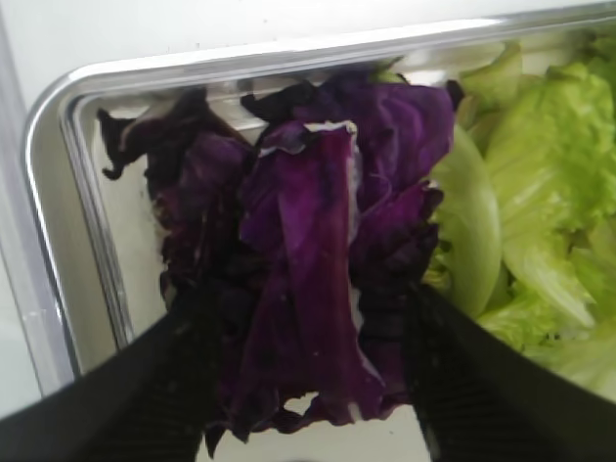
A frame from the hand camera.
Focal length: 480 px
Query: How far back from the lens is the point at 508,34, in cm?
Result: 14.1 centimeters
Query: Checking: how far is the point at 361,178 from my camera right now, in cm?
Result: 14.3 centimeters
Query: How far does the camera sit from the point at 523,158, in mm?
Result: 138 millimeters
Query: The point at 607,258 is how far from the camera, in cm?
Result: 15.1 centimeters
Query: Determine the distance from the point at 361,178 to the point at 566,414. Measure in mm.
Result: 90 millimeters
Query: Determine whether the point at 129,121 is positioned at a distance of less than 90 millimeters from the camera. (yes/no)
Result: No
